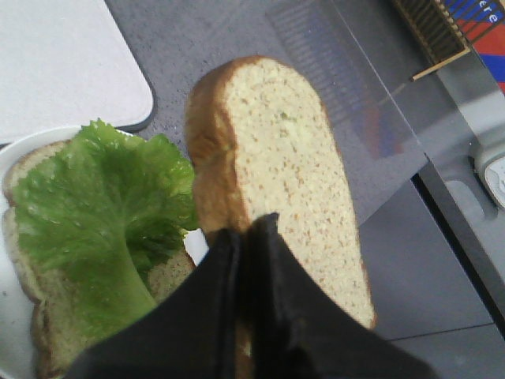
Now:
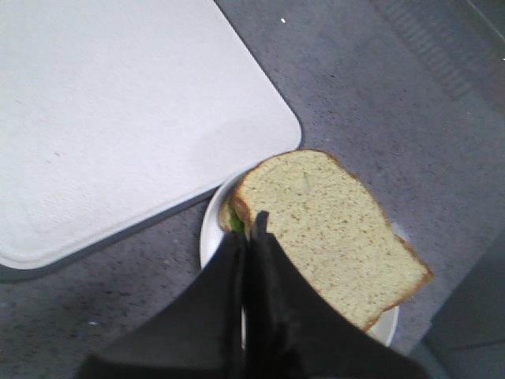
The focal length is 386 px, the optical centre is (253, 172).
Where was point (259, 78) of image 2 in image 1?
[113, 36]
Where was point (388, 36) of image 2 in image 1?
[271, 41]
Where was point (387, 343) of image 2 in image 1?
hidden
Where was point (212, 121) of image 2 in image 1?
[32, 65]
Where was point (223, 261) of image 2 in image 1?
on the gripper
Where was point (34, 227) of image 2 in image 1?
out of view
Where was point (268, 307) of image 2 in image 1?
on the gripper
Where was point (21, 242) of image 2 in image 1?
out of view
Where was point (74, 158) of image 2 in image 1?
out of view
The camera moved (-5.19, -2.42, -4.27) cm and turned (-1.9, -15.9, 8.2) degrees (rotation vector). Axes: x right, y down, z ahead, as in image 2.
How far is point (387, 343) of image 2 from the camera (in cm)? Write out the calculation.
Same point in image 1: hidden, so can't triangulate
Depth by eye ≈ 32.4 cm
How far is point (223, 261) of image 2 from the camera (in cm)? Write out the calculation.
Same point in image 1: it moves with the camera, so can't triangulate
Depth by eye ≈ 10.1 cm
